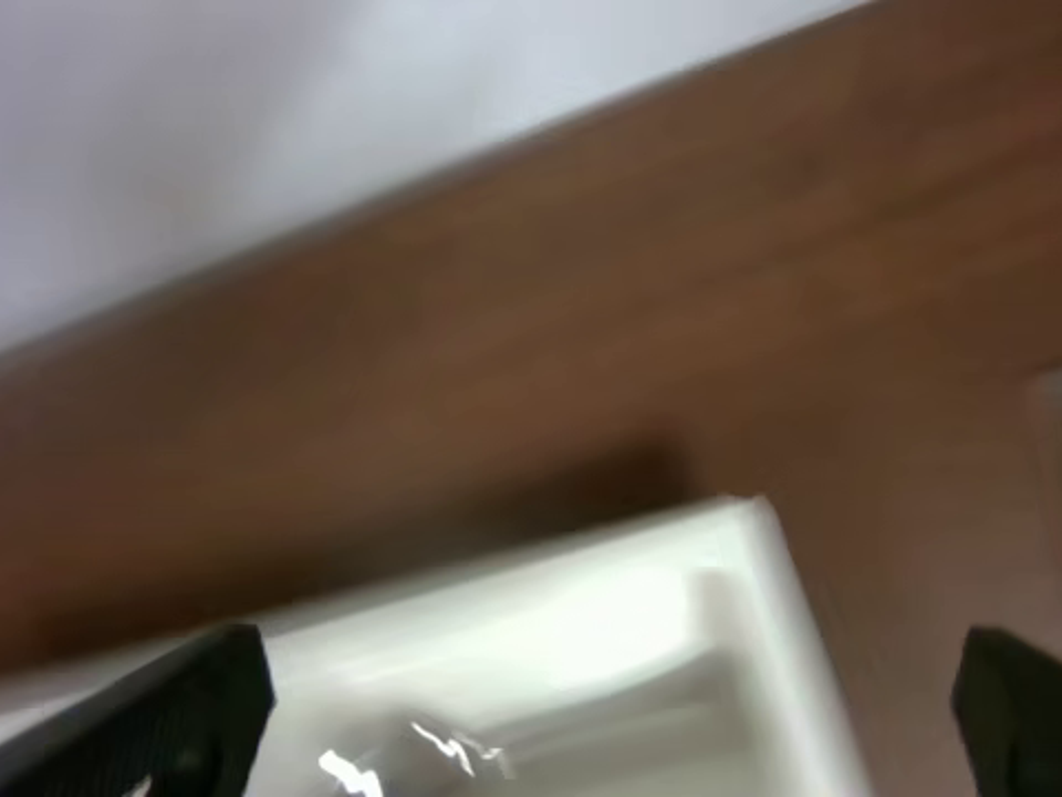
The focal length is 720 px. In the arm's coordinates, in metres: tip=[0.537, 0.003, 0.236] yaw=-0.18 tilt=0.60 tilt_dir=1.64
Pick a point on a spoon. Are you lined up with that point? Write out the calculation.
Spoon: pixel (445, 751)
Where the gripper would land if it went straight down: (689, 559)
Error right in the picture ≈ -0.118 m
Error up in the picture ≈ -0.094 m
Picture right, in the arm's axes = (cos(yaw), sin(yaw)) = (cos(-0.18), sin(-0.18)) = (0.984, -0.179)
Picture up, in the arm's axes = (-sin(yaw), cos(yaw)) = (0.179, 0.984)
Move = error right * picture right + error up * picture up = -0.118 * (0.984, -0.179) + (-0.094) * (0.179, 0.984) = (-0.133, -0.071) m
Goal = tip + move = (0.537, 0.003) + (-0.133, -0.071) = (0.404, -0.068) m
Distance to move = sqrt((-0.133)^2 + (-0.071)^2) = 0.151 m
Lined up (within 0.02 m)? 0.151 >= 0.02, so no
